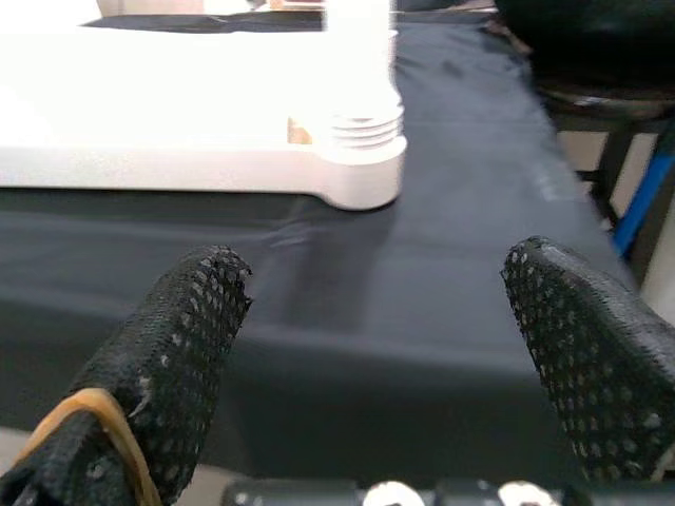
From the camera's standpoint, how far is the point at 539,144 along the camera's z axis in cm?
38.3

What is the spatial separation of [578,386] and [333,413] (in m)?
0.17

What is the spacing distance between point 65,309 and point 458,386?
22.4 centimetres

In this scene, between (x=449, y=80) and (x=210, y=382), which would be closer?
(x=210, y=382)

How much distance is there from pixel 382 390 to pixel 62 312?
0.19m

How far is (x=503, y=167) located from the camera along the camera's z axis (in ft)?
1.16

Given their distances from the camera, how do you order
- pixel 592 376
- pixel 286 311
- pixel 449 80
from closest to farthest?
pixel 592 376
pixel 286 311
pixel 449 80

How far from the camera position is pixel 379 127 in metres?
0.26

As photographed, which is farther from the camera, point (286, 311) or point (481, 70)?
point (481, 70)

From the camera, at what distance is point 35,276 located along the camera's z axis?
0.26 m

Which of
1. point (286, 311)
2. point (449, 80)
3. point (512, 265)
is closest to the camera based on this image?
point (512, 265)

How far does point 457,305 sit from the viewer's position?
23.4 cm

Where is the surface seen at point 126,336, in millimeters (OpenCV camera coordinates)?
(-32, 14, 64)

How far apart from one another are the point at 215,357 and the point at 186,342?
0.036 feet

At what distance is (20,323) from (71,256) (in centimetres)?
4.8

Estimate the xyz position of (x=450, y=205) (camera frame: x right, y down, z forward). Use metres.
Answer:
(0.081, -0.031, 0.311)

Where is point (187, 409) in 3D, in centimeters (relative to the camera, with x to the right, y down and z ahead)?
(-2.4, 2.5, 6.6)

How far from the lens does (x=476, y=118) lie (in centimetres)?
43.4

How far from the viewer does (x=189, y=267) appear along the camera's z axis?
8.2 centimetres

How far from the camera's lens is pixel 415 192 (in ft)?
1.07

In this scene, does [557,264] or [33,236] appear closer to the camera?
[557,264]

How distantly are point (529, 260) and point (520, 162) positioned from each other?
30.0 centimetres

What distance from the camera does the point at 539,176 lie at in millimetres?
340
